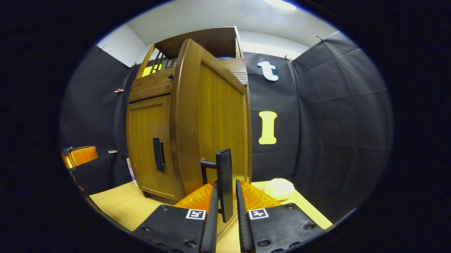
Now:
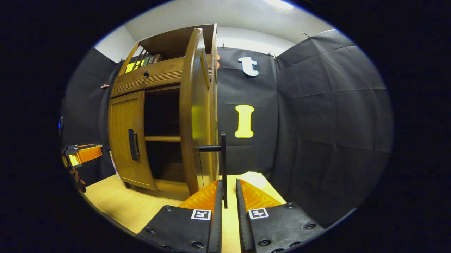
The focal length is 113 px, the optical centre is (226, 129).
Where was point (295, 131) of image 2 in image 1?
[317, 136]
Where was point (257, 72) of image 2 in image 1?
[277, 77]
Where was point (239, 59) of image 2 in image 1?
[258, 64]
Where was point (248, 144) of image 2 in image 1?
[271, 151]
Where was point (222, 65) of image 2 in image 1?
hidden
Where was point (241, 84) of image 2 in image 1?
[263, 90]
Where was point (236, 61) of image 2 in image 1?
[255, 66]
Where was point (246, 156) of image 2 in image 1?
[269, 162]
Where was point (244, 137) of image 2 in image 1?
[267, 143]
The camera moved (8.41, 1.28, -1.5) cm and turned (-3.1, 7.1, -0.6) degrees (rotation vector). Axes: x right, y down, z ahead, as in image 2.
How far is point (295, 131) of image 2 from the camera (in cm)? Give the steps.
In image 1: (317, 136)
Lens distortion: too large to triangulate
Depth by eye ~ 80.8 cm
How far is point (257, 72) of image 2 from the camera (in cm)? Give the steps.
In image 1: (277, 77)
Lens distortion: too large to triangulate
Depth by eye ~ 95.8 cm
